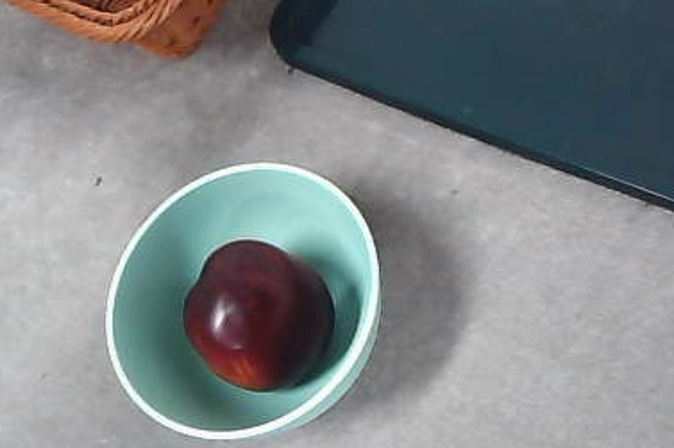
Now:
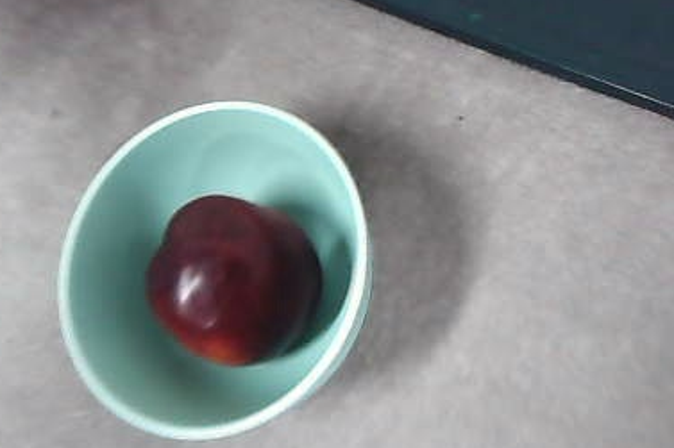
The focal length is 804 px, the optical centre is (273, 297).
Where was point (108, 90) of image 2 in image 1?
[147, 162]
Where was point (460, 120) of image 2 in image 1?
[454, 194]
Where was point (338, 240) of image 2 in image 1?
[350, 286]
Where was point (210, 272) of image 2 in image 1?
[242, 300]
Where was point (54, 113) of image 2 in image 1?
[97, 181]
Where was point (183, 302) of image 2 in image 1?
[216, 326]
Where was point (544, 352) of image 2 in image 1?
[526, 385]
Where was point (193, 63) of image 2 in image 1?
[225, 142]
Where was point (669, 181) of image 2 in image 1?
[629, 245]
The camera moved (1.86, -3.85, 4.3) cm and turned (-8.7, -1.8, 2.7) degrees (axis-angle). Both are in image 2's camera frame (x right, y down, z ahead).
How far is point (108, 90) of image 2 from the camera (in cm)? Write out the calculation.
In image 1: (147, 162)
Lens distortion: small
Without the rotation = (147, 162) rotated by (8.7, 1.8, -2.7) degrees = (159, 39)
Disparity in x = 159 − 108 = 51 px
Pixels from centre = 159 − 273 = -114 px
Depth = (focal length × move right − pixels from centre × move ahead) / disparity = (804 × 1.86 − (-114) × 4.3) / 51 = (1495.44 − (-490.2)) / 51 = 1985.64 / 51 = 38.9 cm
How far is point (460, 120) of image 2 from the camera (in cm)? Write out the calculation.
In image 1: (454, 194)
Lens distortion: small
Without the rotation = (454, 194) rotated by (8.7, 1.8, -2.7) degrees = (479, 56)
Disparity in y = 56 − 120 = -64 px
Pixels from centre = 56 − 297 = -241 px
Depth = (focal length × move down − pixels from centre × move ahead) / disparity = (804 × (-3.85) − (-241) × 4.3) / (-64) = (-3095.4 − (-1036.3)) / (-64) = -2059.1 / (-64) = 32.2 cm
